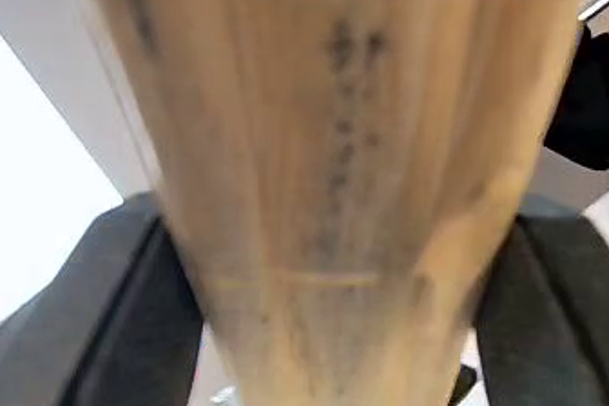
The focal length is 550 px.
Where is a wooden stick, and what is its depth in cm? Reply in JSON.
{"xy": [341, 46], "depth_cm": 5.8}
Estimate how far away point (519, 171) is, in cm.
6.8
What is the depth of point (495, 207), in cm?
7.0
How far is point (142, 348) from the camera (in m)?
0.066
